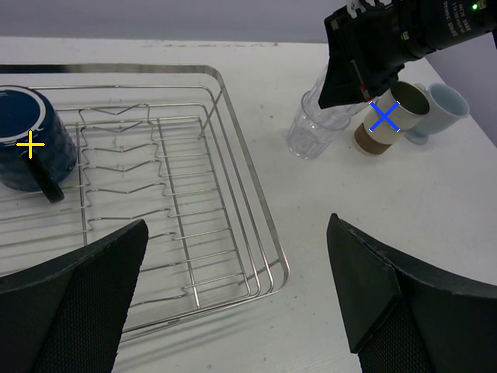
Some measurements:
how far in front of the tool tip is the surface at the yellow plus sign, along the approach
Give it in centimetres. ~14.8 cm
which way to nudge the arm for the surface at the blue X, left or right right
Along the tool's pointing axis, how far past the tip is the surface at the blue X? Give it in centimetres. ~33.4 cm
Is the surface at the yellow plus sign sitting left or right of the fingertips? left
